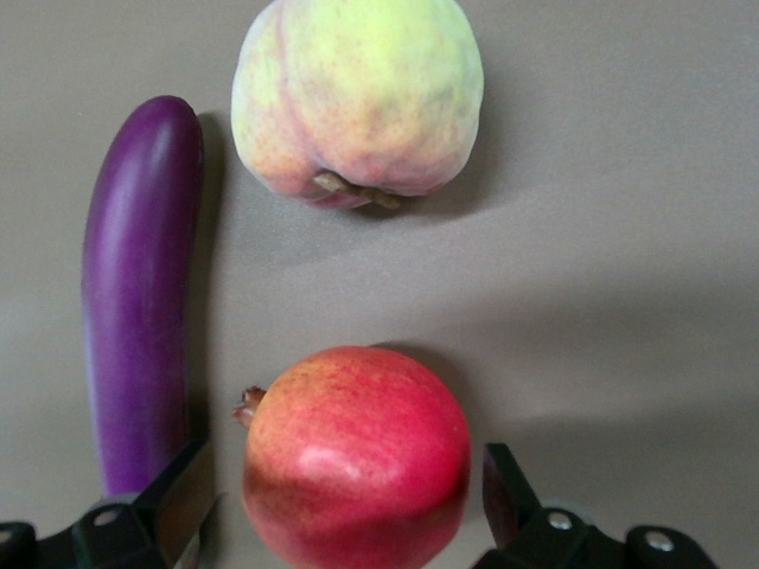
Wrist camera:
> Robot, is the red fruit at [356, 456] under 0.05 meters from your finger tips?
Yes.
